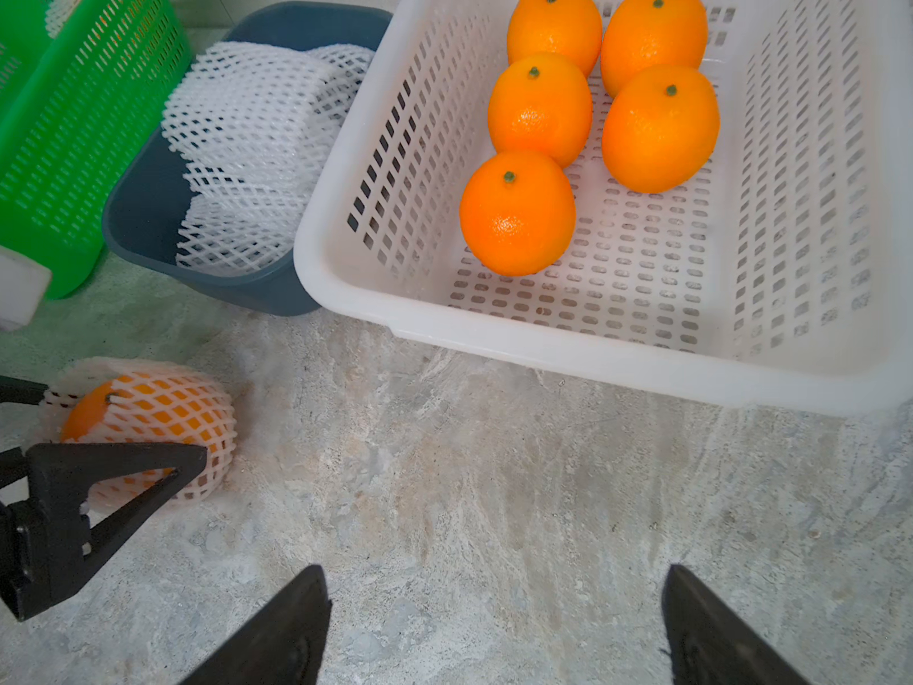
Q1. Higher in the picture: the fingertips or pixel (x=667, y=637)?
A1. The fingertips are higher in the picture.

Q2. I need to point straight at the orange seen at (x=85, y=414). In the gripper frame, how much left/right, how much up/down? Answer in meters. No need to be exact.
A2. Shift 0.24 meters left and 0.04 meters down.

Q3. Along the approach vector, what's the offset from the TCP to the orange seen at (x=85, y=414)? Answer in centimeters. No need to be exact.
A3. 13 centimeters in the pointing direction.

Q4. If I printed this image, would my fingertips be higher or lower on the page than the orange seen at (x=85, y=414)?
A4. In the image, the fingertips appear lower than the orange seen at (x=85, y=414).

